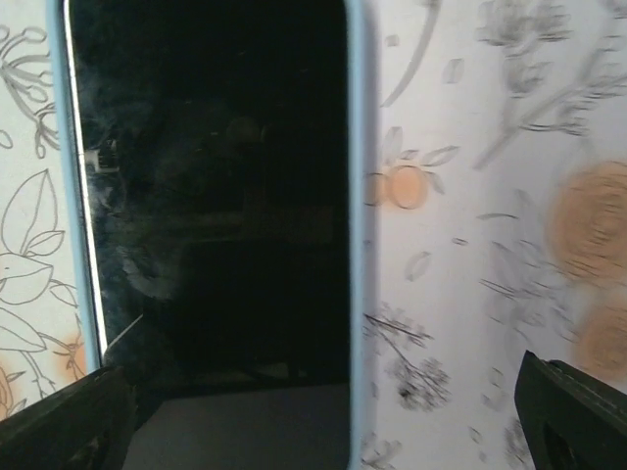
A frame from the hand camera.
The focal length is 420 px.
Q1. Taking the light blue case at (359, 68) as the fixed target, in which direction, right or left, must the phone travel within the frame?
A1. Right

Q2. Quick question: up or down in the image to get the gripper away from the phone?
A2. Down

